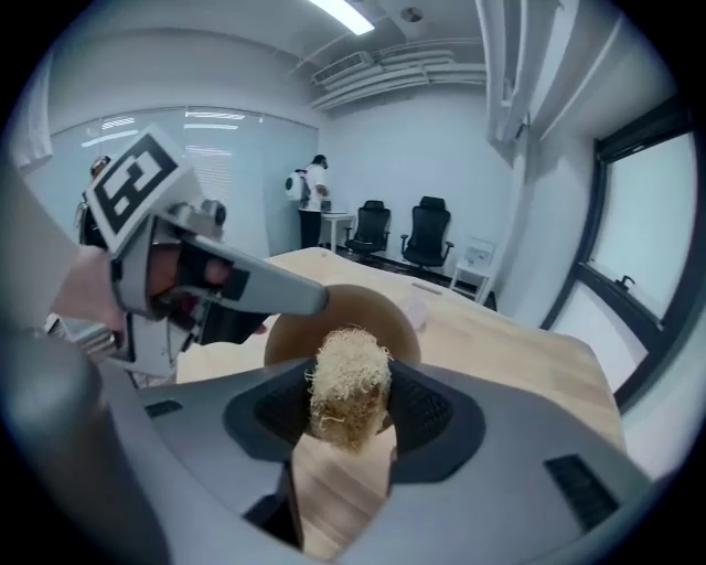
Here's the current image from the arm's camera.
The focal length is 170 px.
1. If I'm looking through this camera, how far away is the surface at (378, 253)?
approximately 2.78 m
2. How far does the surface at (342, 211) sit from the surface at (378, 253)?
approximately 1.03 m
3. How much further away from here is the surface at (393, 202) than the surface at (475, 156)?
approximately 0.84 m
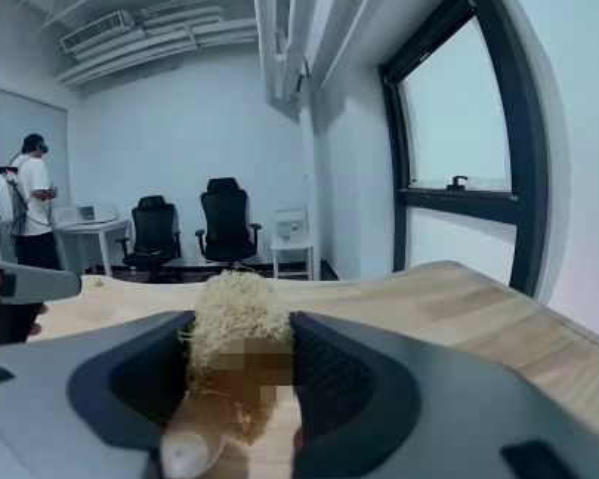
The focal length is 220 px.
4. If I'm looking through this camera, how far away is the surface at (318, 182)?
approximately 2.10 m
5. How far does the surface at (246, 6) sit from the surface at (318, 182)?
approximately 2.20 m
6. How much further away from here is the surface at (422, 163) than the surface at (306, 305)?
approximately 0.74 m
